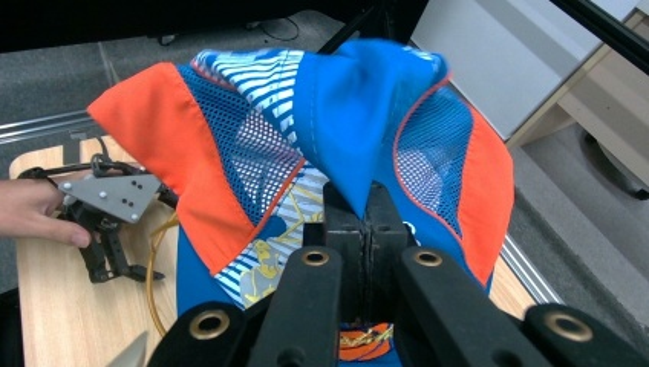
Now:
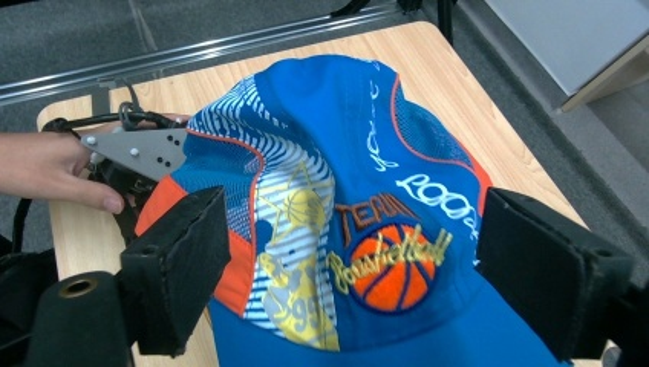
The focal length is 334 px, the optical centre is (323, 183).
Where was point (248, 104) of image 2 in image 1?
moved
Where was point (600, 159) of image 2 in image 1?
[536, 195]
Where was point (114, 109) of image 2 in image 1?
[84, 159]
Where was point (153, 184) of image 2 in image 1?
[118, 221]
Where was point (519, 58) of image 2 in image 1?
hidden
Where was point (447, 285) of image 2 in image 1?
hidden
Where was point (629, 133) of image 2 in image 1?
[558, 172]
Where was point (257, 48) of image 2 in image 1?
hidden
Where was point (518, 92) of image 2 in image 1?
hidden
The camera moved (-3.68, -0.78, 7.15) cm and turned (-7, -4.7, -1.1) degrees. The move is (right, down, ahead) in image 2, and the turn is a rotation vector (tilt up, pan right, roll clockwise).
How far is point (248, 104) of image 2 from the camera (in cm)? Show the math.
Same point in image 1: it moved, so can't triangulate
Depth by eye ~ 13.7 cm
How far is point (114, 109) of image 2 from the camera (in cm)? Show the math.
Same point in image 1: (84, 159)
Lens distortion: small
Corrected for the turn = (84, 159) rotated by (7, 4.7, 1.1) degrees = (121, 116)
Shift in x = 121 - 114 = 7 px, too small to triangulate
Depth by eye ~ 42.0 cm
